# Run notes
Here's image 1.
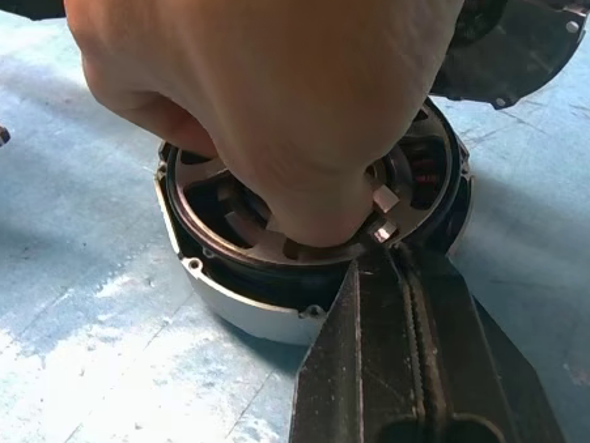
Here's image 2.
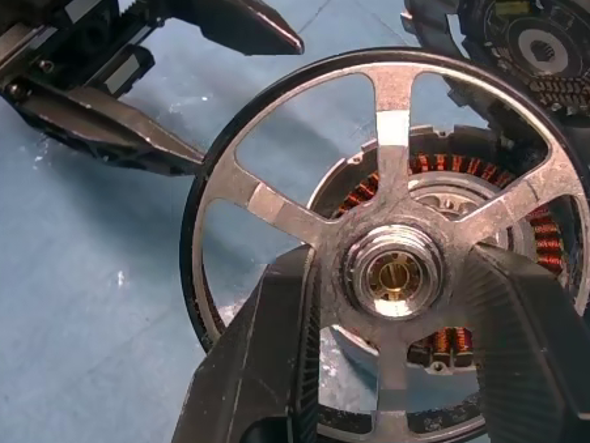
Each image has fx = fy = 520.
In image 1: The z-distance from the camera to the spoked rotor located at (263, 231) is 12.3 centimetres.
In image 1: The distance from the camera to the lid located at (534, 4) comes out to 9.4 centimetres.
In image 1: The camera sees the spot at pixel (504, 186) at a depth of 19.4 centimetres.
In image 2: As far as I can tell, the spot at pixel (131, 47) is 21.5 centimetres from the camera.
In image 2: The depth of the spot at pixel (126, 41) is 21.4 centimetres.
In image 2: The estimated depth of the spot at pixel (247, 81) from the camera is 27.7 centimetres.
